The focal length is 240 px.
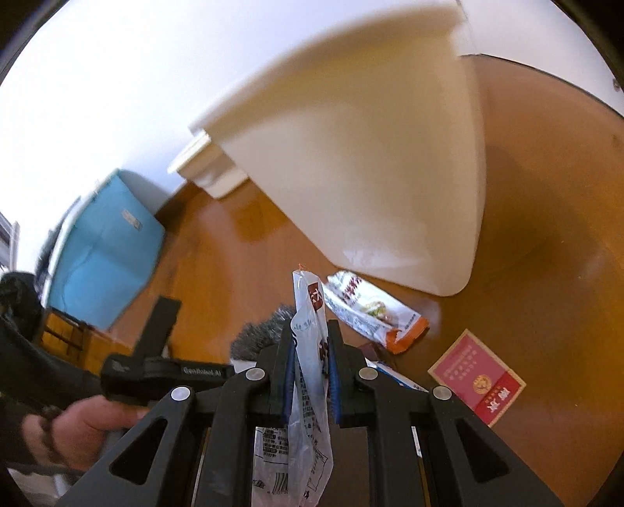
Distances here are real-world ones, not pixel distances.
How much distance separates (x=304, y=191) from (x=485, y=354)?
213 mm

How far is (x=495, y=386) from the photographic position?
0.142 metres

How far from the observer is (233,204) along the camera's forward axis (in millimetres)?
612

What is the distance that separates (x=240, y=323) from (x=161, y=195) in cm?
84.2

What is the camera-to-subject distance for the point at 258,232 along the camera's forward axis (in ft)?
1.531

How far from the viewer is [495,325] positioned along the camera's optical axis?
17.5 cm

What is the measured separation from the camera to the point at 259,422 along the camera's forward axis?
0.064 metres

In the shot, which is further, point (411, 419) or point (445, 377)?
point (445, 377)

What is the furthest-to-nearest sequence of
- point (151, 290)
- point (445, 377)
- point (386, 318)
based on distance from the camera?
1. point (151, 290)
2. point (386, 318)
3. point (445, 377)

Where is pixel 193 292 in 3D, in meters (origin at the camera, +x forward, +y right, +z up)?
(0.485, -0.258, -0.057)

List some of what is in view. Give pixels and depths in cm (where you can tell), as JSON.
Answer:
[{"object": "red packet", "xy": [478, 376], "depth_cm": 15.5}, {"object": "white-and-orange snack wrapper", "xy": [371, 308], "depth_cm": 24.7}, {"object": "blue box", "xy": [105, 250], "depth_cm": 57.1}, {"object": "cream bin", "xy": [371, 176]}, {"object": "clear plastic wrapper", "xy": [308, 351]}]

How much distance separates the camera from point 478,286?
204 mm

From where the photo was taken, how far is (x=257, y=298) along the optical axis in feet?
1.194

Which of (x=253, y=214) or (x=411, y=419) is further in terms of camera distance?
(x=253, y=214)

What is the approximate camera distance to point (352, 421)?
64mm

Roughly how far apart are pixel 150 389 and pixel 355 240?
22.3cm

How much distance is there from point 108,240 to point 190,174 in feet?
1.240

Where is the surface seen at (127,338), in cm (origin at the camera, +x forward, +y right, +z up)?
(59.6, -60.4, -23.5)
